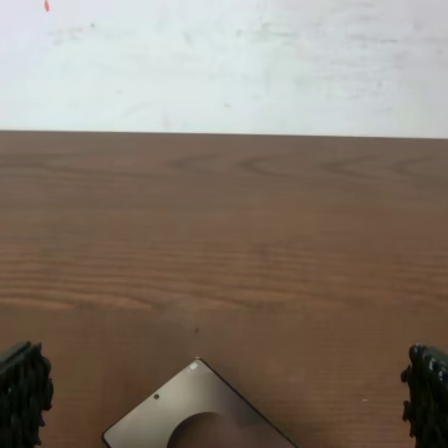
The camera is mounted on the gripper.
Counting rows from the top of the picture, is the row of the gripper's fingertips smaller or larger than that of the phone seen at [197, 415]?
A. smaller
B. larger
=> A.
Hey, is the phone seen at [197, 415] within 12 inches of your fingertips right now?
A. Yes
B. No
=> A.
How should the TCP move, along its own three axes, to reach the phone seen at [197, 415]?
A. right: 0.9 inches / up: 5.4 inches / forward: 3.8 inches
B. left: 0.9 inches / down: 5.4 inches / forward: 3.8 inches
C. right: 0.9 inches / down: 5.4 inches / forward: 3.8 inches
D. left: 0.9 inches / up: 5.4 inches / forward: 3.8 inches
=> B.
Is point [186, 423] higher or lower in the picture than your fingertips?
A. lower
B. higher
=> A.
